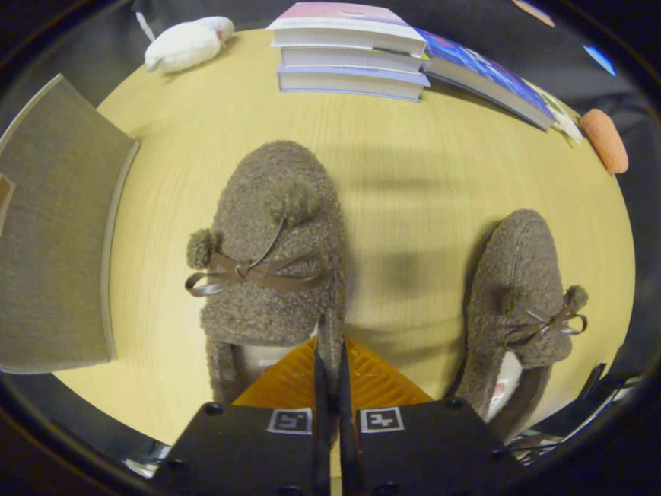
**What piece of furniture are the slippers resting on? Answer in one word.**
Table

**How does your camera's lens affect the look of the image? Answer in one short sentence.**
The wide-angle lens bends the scene and leaves the corners dark.

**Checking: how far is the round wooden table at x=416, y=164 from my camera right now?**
about 20.2 centimetres

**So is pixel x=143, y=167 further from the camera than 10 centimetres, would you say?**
yes

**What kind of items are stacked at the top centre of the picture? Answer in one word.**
Books

